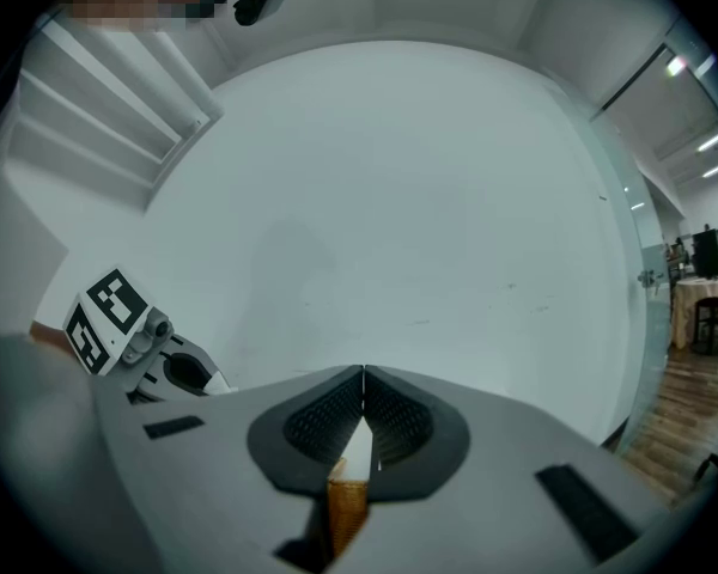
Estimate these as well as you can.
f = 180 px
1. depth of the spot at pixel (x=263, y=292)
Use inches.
18.1 in.
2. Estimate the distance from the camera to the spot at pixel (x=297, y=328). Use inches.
17.5 in.
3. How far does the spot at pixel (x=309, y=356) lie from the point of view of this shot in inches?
17.3 in.
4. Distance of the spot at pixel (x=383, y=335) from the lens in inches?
16.5 in.
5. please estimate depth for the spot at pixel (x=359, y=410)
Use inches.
4.1 in.
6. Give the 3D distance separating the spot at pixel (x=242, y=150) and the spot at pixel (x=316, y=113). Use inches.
12.0 in.
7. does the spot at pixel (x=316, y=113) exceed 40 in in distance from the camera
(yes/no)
No.
